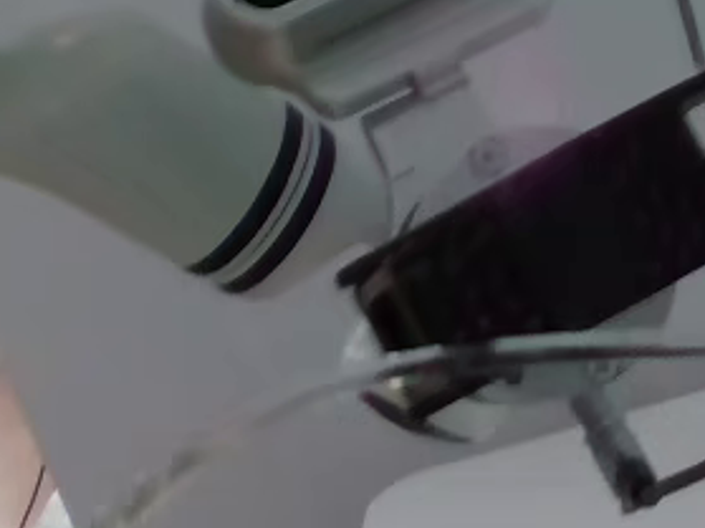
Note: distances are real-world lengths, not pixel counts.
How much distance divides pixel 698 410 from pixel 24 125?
488mm

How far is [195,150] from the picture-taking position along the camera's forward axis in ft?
1.207

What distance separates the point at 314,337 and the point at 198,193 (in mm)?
387

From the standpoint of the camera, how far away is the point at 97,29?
36.1cm

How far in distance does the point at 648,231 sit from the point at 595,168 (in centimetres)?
1.6

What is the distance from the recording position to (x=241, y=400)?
764mm

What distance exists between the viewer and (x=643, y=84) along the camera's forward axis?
715 millimetres

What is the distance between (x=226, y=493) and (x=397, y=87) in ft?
1.698

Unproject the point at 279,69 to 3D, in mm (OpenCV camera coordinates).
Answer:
(-14, -36, 289)

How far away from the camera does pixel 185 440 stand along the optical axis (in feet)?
2.490

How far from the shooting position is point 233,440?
0.774 m

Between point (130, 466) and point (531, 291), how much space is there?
0.506 metres

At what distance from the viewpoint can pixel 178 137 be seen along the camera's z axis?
0.366 m

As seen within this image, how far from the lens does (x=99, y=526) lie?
769 millimetres

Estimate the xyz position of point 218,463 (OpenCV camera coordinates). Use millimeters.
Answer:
(-65, 99, 784)

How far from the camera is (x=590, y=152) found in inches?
11.50

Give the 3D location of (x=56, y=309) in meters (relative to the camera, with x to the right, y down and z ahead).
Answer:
(-0.136, 0.020, 0.741)
